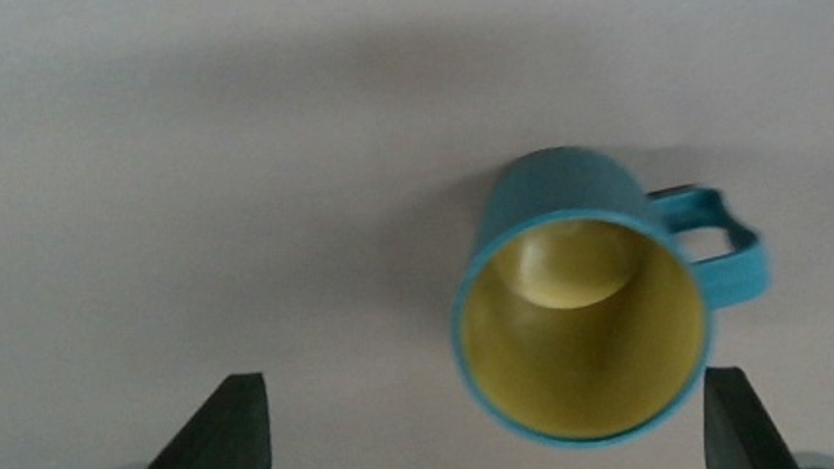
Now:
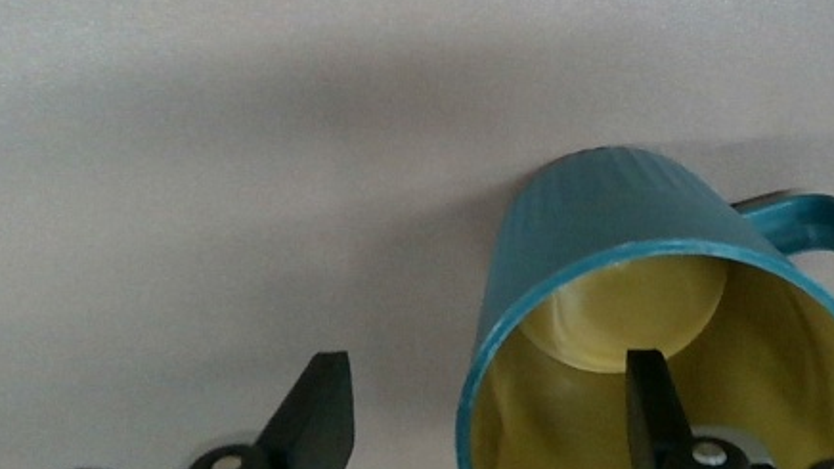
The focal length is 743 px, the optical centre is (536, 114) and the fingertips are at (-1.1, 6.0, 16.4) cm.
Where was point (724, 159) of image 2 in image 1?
[650, 159]
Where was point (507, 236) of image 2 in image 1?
[490, 205]
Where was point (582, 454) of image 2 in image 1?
[541, 362]
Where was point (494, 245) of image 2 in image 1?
[481, 213]
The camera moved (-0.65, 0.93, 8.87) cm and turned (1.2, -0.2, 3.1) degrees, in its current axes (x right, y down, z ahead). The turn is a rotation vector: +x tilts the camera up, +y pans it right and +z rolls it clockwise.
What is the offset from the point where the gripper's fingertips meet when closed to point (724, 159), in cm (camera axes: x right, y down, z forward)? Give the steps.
Same point in image 1: (650, 159)
Lens distortion: small
Corrected for the turn = (650, 159) rotated by (-1.2, 0.2, -3.1) degrees = (656, 168)
Shift in x = 656 - 724 = -68 px
Pixels from centre = 656 - 536 = 120 px
Depth = (focal length × move right - pixels from centre × move ahead) / shift = (743 × (-0.65) - 120 × 8.87) / (-68) = (-482.95 - 1064.4) / (-68) = -1547.35 / (-68) = 22.8 cm
Right of the camera = (x - centre x) × depth / focal length = (724 - 536) × 22.8 / 743 = 5.8 cm
Down from the camera = (y - centre y) × depth / focal length = (159 - 114) × 22.8 / 743 = 1.4 cm
From the fingertips = (right, down, depth) - fingertips = (5.8, 1.4, 22.8) - (-1.1, 6.0, 16.4) = (6.9, -4.6, 6.4) cm
Would closing now pinch that exact spot? no
